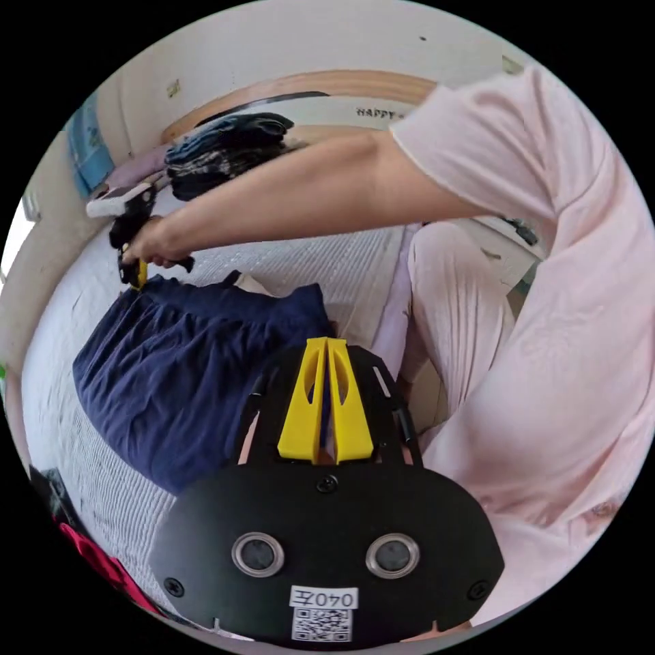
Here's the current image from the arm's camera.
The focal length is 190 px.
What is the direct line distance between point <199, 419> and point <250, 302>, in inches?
Around 6.3 inches
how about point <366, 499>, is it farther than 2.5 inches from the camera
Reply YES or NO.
NO
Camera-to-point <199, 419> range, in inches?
Around 6.4 inches
